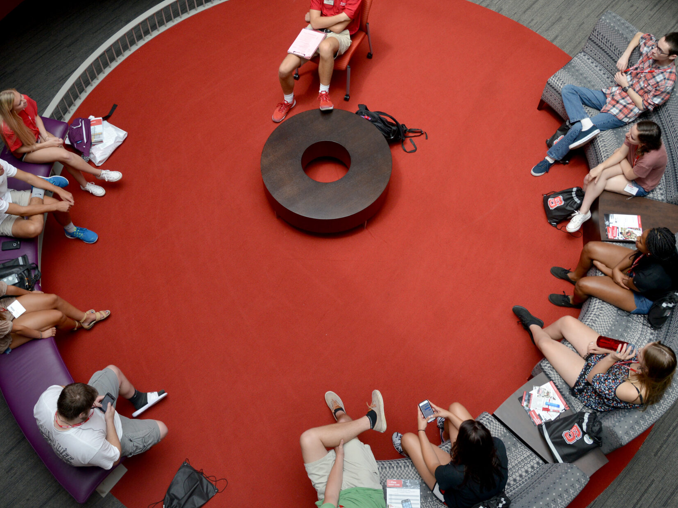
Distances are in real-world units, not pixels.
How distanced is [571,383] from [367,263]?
2.09 metres

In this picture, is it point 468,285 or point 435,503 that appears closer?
point 435,503

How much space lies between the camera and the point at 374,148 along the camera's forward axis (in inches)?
244

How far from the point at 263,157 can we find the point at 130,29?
8.83ft

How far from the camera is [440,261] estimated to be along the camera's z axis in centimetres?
614

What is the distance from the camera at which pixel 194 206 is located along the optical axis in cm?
632

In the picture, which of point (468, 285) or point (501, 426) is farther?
point (468, 285)

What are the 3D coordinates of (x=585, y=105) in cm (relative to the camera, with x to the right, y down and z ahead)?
(255, -157, 651)

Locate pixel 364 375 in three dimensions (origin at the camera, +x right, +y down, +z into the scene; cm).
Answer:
(22, 112, 562)

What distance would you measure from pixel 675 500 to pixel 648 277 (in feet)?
6.09

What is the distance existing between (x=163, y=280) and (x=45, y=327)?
127 centimetres

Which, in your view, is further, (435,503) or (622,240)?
(622,240)

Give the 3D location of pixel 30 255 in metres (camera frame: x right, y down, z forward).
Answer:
(-2.97, 0.02, 5.41)

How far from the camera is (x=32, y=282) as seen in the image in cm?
525

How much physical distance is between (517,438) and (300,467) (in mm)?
1795

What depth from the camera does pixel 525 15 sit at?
772 centimetres

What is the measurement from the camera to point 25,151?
18.5 ft

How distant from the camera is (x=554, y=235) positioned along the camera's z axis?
6.31 m

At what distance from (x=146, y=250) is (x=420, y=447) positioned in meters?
3.29

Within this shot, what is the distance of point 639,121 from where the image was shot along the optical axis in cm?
585

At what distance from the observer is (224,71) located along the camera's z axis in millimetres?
7163
